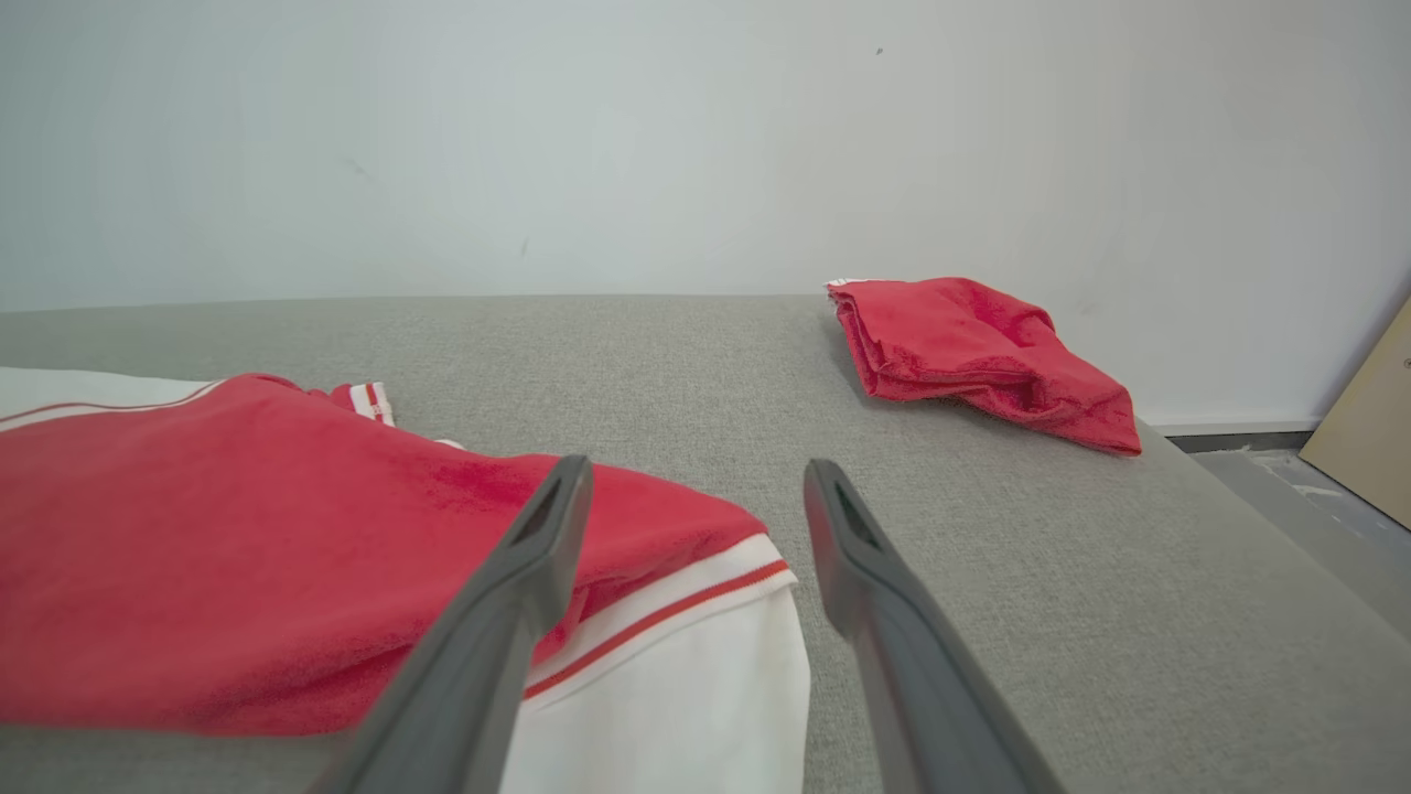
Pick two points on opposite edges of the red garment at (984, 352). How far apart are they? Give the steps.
Real size ~ 15.5 cm
Opposite edges: (838, 318), (1120, 385)
Apparent size = sqrt((1120 - 838)**2 + (385 - 318)**2) = 290 px
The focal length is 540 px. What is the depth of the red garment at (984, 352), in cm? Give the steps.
Distance from the camera = focal length * real size / apparent size = 540 * 15.5 / 290 = 28.9 cm
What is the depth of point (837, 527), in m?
0.087
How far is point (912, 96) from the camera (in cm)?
56.8
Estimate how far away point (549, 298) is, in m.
0.438
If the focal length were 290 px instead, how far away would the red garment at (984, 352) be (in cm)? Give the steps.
Distance from the camera = focal length * real size / apparent size = 290 * 15.5 / 290 = 15.5 cm
